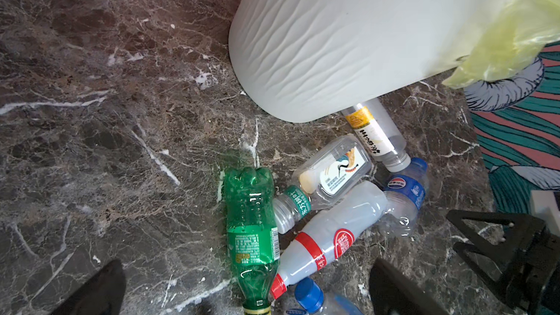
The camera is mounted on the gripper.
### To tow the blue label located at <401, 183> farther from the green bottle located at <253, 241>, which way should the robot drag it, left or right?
right

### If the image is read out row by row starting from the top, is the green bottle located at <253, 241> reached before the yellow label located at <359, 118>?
no

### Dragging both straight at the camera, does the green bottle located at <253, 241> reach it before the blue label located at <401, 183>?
yes

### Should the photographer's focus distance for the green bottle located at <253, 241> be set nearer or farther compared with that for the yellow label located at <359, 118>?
nearer

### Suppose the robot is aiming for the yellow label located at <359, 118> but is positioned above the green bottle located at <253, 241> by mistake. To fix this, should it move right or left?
right

